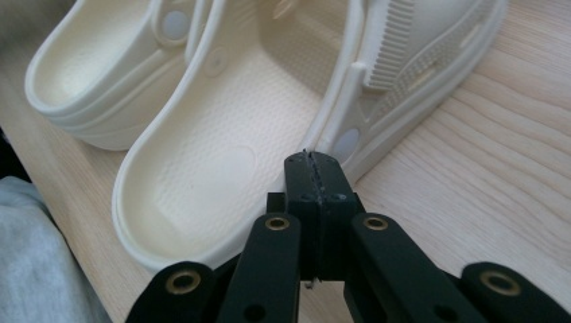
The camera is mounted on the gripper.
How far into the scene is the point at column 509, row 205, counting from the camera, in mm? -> 135mm from the camera.
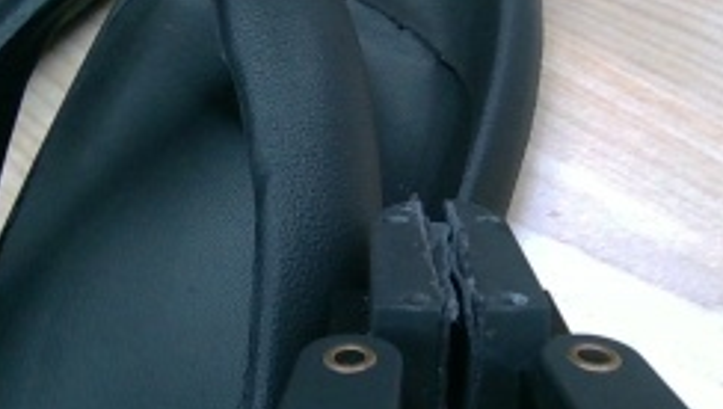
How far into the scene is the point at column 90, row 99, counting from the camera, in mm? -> 176mm from the camera.
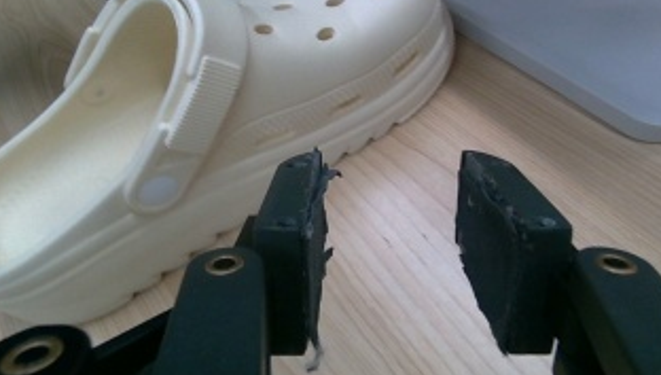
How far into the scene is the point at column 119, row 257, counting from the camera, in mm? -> 201mm from the camera.
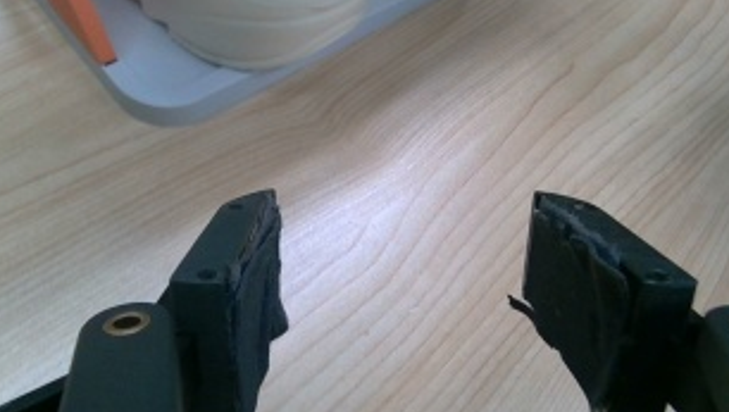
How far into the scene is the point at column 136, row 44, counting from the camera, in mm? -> 202mm from the camera.
